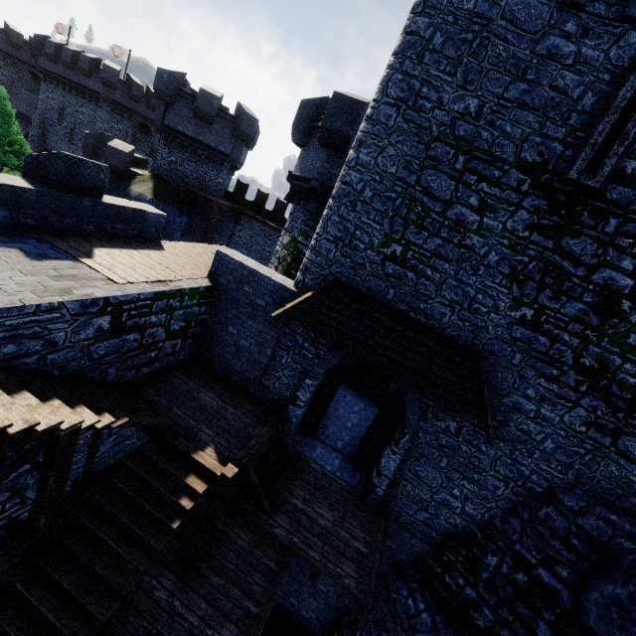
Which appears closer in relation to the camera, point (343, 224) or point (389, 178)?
point (389, 178)

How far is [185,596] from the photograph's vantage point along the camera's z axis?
7633mm

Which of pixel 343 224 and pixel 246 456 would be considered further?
pixel 343 224

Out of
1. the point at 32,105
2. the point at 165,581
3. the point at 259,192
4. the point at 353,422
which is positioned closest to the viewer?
the point at 165,581

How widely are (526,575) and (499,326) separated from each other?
20.8 ft

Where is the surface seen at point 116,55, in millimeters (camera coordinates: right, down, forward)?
(-26499, -34612, 41875)

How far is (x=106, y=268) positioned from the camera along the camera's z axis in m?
7.75

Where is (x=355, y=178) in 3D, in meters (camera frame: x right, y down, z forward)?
(0.99, -3.73, 8.48)

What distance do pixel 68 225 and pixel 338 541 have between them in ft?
36.1

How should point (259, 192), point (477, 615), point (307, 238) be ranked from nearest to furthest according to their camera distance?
point (477, 615), point (307, 238), point (259, 192)

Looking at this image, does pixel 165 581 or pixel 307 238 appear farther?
pixel 307 238

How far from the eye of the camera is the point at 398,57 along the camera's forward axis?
7785 mm

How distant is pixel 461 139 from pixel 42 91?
49.2 meters

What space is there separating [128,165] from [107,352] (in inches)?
856

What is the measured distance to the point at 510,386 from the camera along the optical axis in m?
8.13

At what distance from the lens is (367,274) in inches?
347

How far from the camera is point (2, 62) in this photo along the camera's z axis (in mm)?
39344

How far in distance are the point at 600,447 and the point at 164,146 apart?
28.5 metres

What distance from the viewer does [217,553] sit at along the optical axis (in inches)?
346

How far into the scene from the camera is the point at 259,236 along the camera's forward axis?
84.7 ft

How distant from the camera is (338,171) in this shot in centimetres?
1288

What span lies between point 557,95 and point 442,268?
427cm

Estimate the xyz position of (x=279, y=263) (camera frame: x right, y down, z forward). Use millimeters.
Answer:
(-1903, -2694, 15820)
